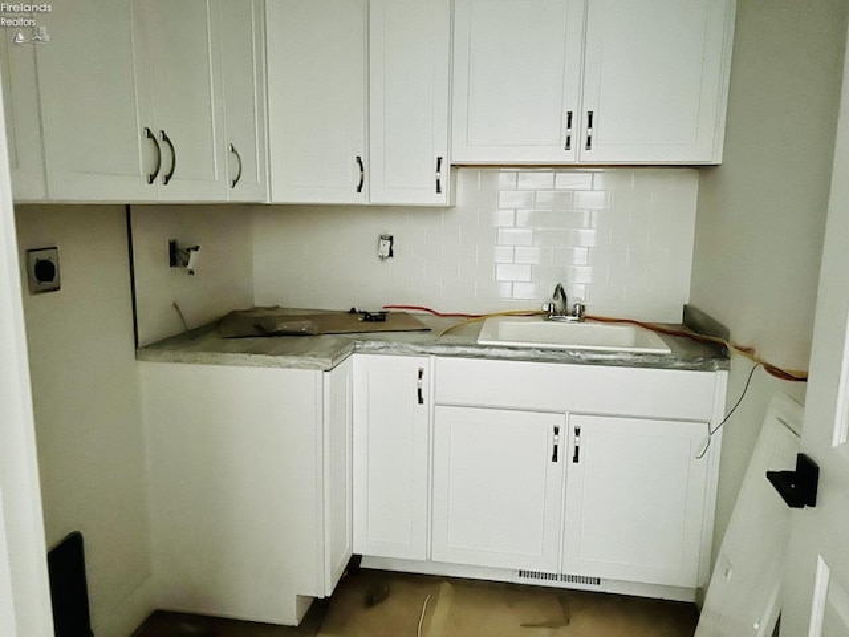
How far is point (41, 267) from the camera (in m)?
1.60
